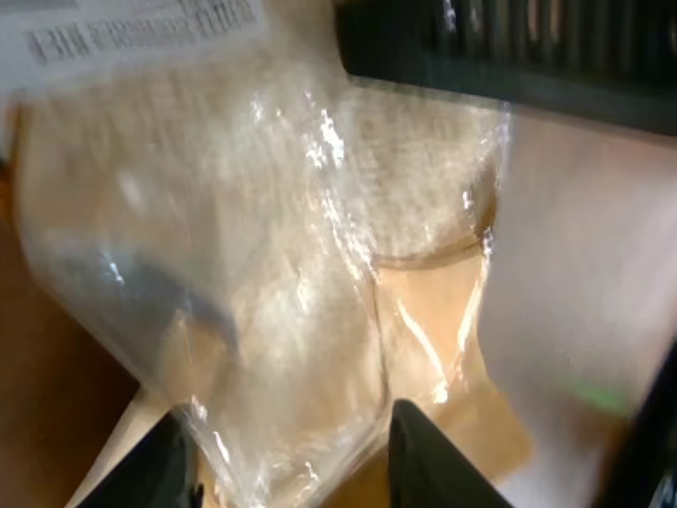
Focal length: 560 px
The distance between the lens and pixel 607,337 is 380 millimetres.
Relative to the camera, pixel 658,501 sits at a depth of 434 millimetres.
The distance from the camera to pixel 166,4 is 129 millimetres.
